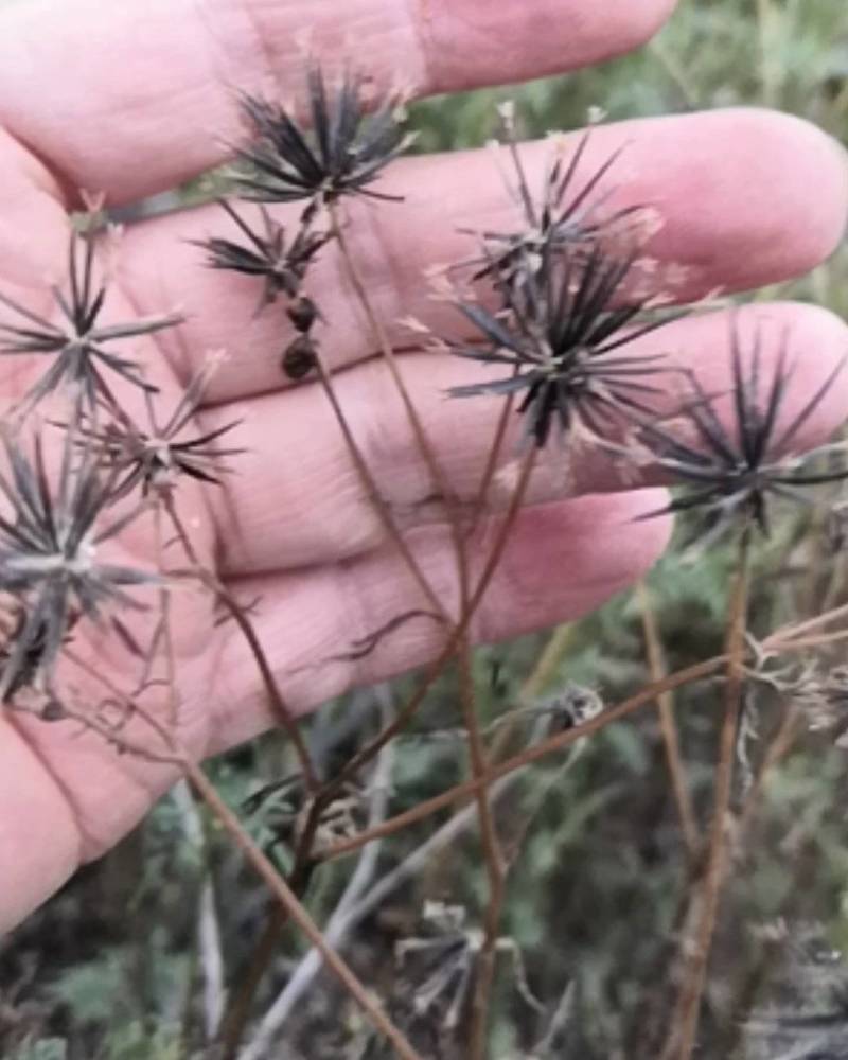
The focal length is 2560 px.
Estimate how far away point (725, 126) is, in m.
0.374
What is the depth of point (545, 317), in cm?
29.4
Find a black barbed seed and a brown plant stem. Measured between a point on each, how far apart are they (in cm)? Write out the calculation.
Black barbed seed: pixel (568, 342), depth ≈ 29.4 cm
Brown plant stem: pixel (528, 757), depth ≈ 31.4 cm
Offset in the image plane ≈ 5.0 cm
Depth offset = 31.4 - 29.4 = 2.0 cm
Total distance = sqrt(offset in the image plane^2 + depth offset^2) = sqrt(5.0^2 + 2.0^2) = 5.4 cm
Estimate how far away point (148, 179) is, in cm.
39.9
